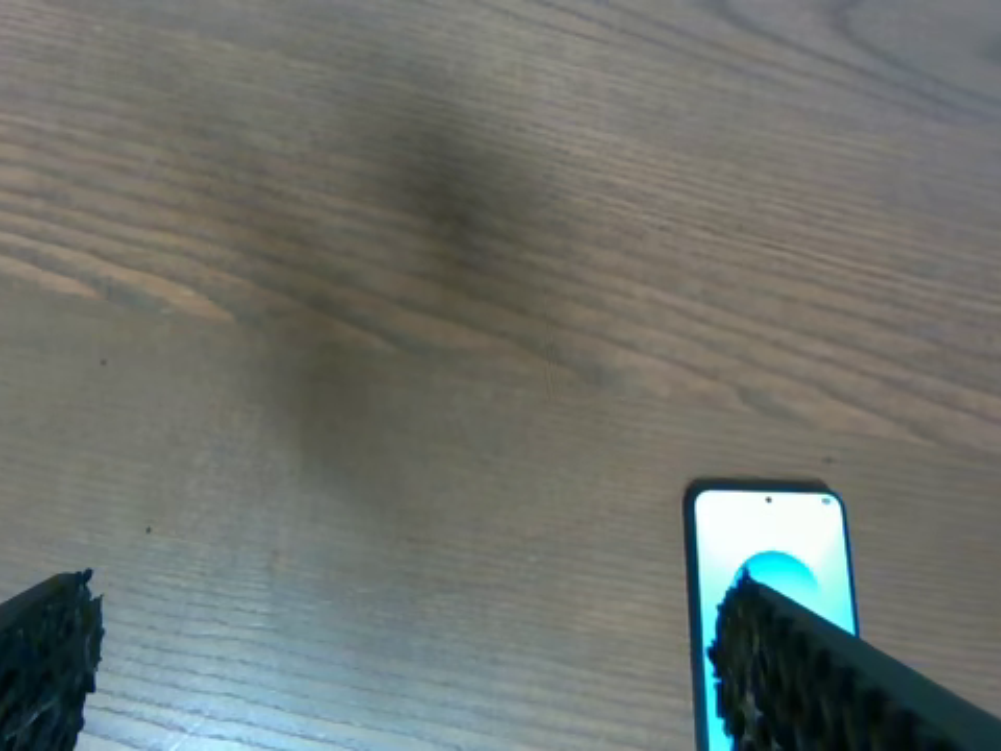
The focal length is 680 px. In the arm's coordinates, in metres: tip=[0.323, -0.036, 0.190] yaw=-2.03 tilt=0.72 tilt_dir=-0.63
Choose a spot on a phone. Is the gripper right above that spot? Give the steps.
Phone: pixel (768, 530)
Spot straight below the gripper: (342, 574)
Offset right in the picture ≈ 0.190 m
Offset up in the picture ≈ 0.018 m
Picture right, in the arm's axes = (cos(yaw), sin(yaw)) = (cos(-2.03), sin(-2.03)) = (-0.443, -0.896)
Picture up, in the arm's axes = (-sin(yaw), cos(yaw)) = (0.896, -0.443)
Move = offset right × picture right + offset up × picture up = 0.190 × (-0.443, -0.896) + 0.018 × (0.896, -0.443) = (-0.068, -0.178) m
Target = tip + move = (0.323, -0.036) + (-0.068, -0.178) = (0.255, -0.214) m
Distance to move = √((-0.068)² + (-0.178)²) = 0.191 m
Lined up (within 0.02 m)? 0.191 ≥ 0.02, so no
